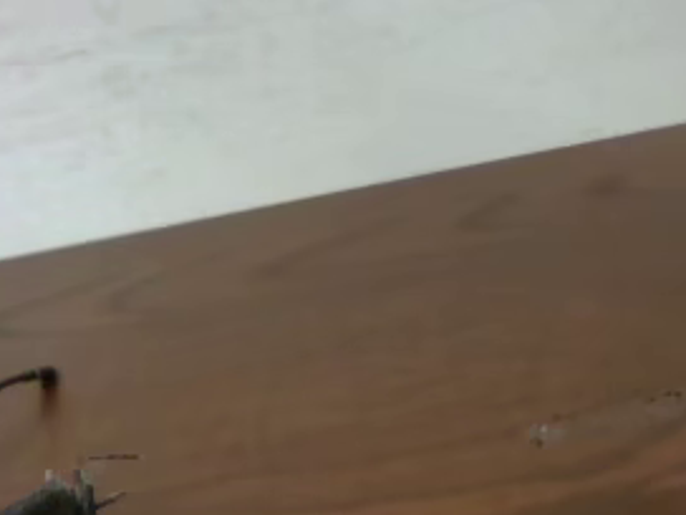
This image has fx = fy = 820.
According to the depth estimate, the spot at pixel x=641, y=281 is 43 centimetres from the camera.
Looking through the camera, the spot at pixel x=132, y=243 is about 65 centimetres away.
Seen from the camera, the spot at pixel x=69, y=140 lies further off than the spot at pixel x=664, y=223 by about 16 centimetres.
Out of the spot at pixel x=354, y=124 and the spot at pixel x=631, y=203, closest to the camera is the spot at pixel x=631, y=203.
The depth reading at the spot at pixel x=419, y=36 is 58 centimetres.
